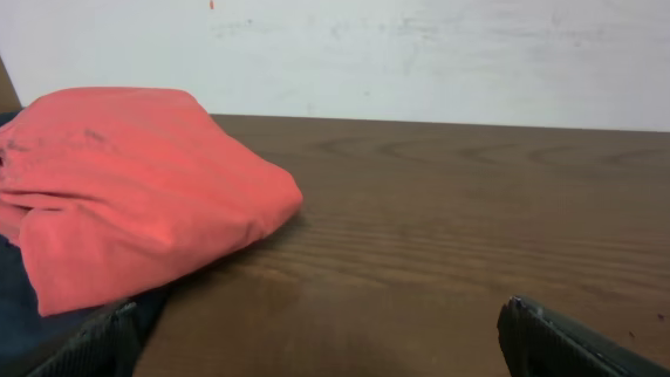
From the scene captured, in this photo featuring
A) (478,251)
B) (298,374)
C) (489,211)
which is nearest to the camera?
(298,374)

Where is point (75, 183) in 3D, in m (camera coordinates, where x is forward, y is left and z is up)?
(0.253, 0.178, 0.004)

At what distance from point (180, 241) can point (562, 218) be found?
0.381 meters

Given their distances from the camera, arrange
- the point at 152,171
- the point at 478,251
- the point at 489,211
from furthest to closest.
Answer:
the point at 489,211 > the point at 478,251 > the point at 152,171

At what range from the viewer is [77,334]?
0.071 meters

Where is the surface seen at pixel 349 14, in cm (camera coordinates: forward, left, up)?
(52.5, -2.0, 24.2)

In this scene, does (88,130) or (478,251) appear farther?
(478,251)

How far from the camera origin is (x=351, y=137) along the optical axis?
0.557 metres

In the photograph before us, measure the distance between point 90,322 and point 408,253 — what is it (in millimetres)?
306

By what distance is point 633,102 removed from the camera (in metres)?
0.579

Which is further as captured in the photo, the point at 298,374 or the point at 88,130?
the point at 88,130

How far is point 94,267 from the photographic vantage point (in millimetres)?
230

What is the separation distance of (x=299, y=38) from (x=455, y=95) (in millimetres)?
248

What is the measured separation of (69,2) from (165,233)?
0.508m

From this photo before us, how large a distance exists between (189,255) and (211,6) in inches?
16.30

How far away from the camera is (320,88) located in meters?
0.586

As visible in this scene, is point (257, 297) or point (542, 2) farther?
point (542, 2)

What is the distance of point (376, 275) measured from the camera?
13.07 inches

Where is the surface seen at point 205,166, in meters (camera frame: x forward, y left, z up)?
(0.306, 0.106, 0.018)

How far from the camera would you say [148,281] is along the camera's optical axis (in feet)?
0.818

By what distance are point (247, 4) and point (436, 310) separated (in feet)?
1.535

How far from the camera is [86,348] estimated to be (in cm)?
7.2

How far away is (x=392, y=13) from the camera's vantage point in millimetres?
520
